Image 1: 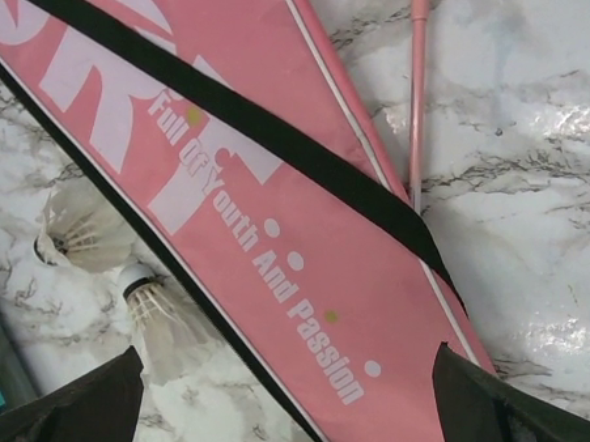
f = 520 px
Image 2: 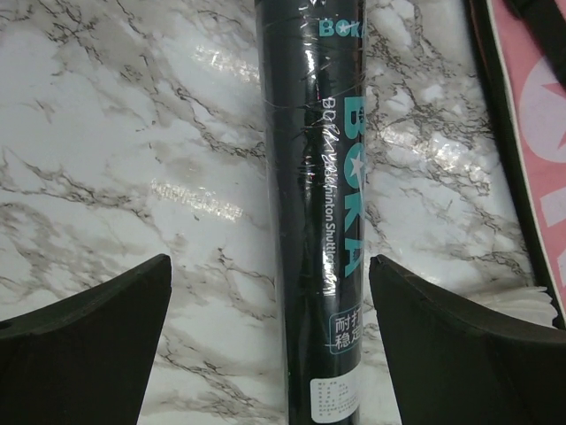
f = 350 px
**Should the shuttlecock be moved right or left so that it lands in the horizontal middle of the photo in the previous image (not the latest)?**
right

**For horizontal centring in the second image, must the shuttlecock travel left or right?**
left

